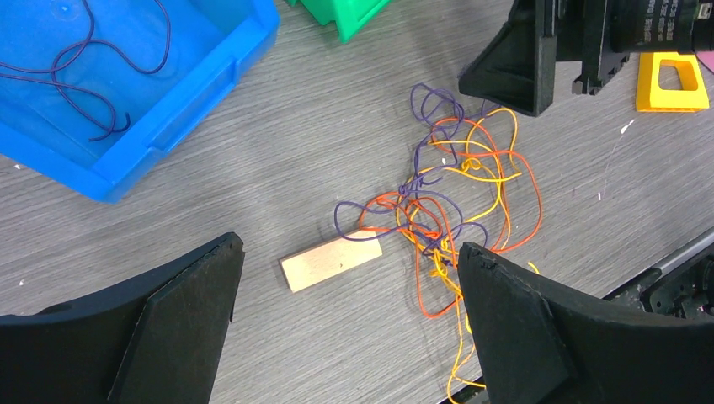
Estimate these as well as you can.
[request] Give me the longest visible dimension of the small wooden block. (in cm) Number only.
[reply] 7.3
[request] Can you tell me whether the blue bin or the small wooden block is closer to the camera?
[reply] blue bin
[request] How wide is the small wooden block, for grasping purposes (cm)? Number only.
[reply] 2.6
